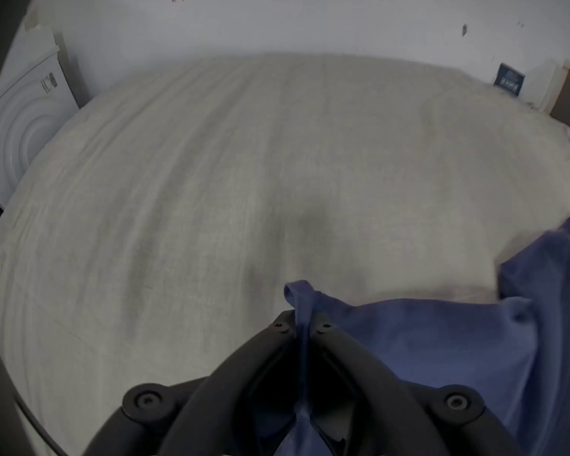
Input: Between the spot at pixel (x=493, y=255) and the spot at pixel (x=157, y=166), what's closest to the camera?
1) the spot at pixel (x=493, y=255)
2) the spot at pixel (x=157, y=166)
Output: 1
Input: Tell me the distance from the viewpoint to the spot at pixel (x=364, y=241).
1) 15.5 cm
2) 10.9 cm
3) 22.1 cm
Output: 1
Input: What's the depth of the spot at pixel (x=147, y=78) in this frame?
1) 51.8 cm
2) 108.7 cm
Output: 1
Input: Would you say the spot at pixel (x=325, y=332) or the spot at pixel (x=490, y=247) is farther from the camera?
1) the spot at pixel (x=325, y=332)
2) the spot at pixel (x=490, y=247)
Output: 2
